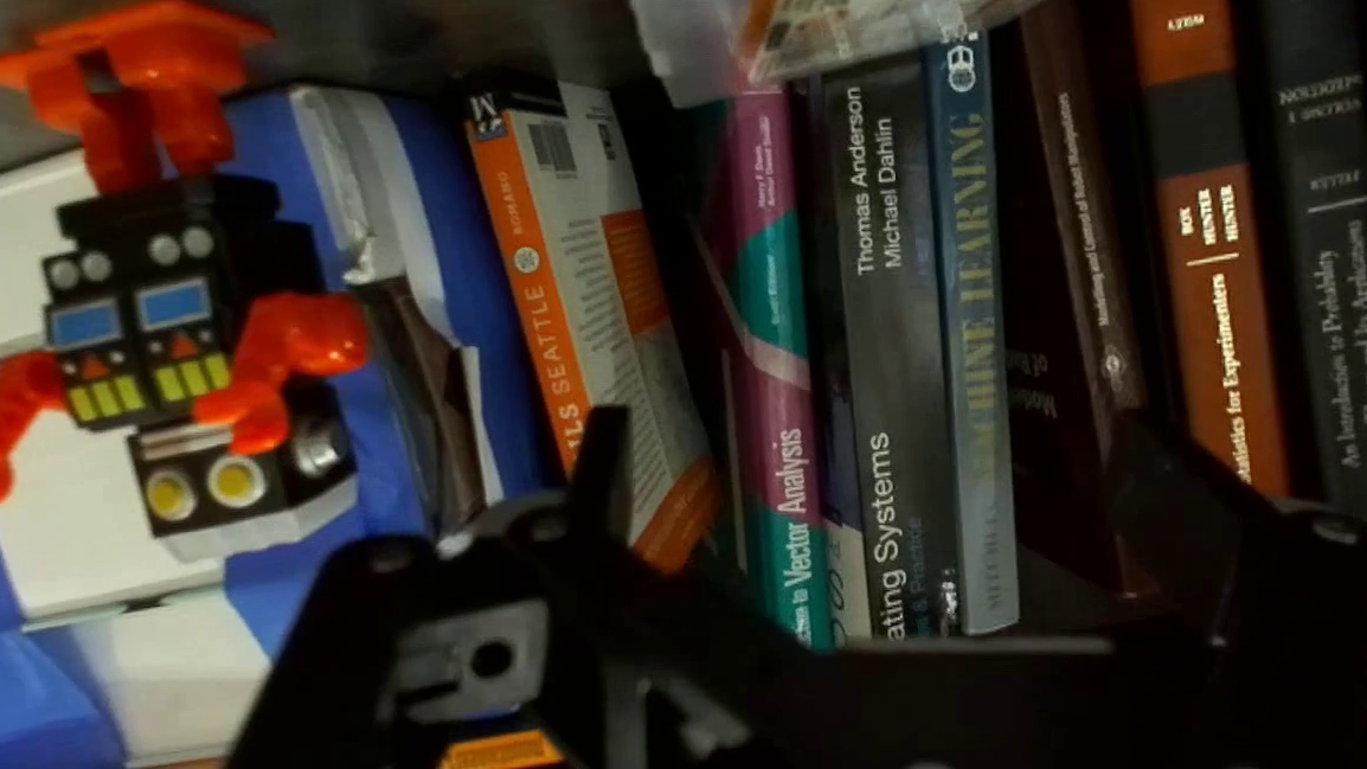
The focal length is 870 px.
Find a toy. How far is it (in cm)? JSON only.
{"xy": [171, 301], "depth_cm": 14.6}
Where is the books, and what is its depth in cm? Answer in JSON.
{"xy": [969, 295], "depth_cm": 28.7}
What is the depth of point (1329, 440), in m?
0.29
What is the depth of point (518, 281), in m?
0.26
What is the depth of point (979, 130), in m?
0.28
